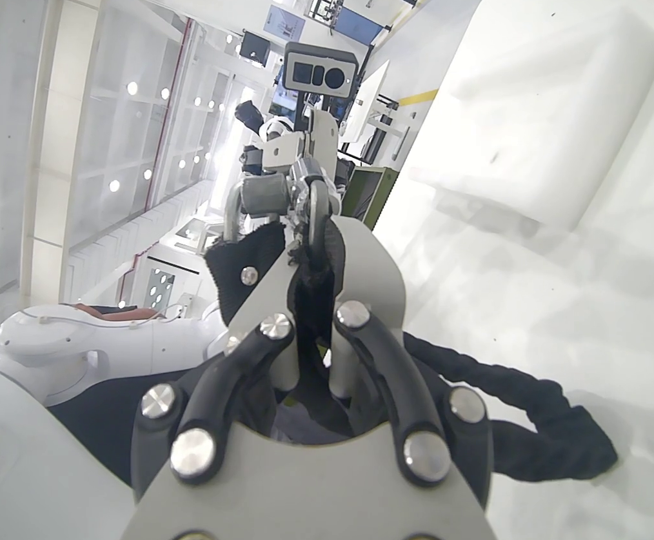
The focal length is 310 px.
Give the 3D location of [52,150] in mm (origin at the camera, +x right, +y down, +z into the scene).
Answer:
(-3016, -1299, 3070)

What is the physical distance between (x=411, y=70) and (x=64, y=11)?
3.634 metres

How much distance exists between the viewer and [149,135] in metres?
4.786

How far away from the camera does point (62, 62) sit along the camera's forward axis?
2.791 m

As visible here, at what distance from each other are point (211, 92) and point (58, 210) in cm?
321.8

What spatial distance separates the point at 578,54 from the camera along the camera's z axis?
0.786 ft

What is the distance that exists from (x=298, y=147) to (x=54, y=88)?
4322mm

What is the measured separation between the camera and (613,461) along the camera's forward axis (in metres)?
0.174

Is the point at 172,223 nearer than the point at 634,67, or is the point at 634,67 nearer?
the point at 634,67

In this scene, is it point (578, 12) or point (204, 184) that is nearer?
point (578, 12)

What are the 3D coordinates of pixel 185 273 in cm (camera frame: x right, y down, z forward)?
(-242.4, 7.1, 524.2)

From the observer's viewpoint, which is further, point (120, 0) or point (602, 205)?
point (120, 0)

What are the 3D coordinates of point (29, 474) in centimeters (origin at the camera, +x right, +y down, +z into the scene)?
(-27.6, 19.2, 26.7)

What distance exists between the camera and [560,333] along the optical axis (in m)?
0.234

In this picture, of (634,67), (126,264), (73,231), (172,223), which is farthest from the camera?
(172,223)

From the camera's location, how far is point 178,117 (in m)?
4.992

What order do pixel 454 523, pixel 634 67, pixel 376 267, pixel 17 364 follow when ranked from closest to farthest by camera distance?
pixel 454 523 < pixel 376 267 < pixel 634 67 < pixel 17 364

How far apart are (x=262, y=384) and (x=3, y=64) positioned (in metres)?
4.437

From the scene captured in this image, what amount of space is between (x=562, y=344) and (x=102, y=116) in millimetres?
5055

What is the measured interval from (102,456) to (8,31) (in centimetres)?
428.0

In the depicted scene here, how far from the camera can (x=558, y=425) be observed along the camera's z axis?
192mm

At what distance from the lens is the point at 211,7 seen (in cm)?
364.4

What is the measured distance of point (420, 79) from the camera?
108.62 inches
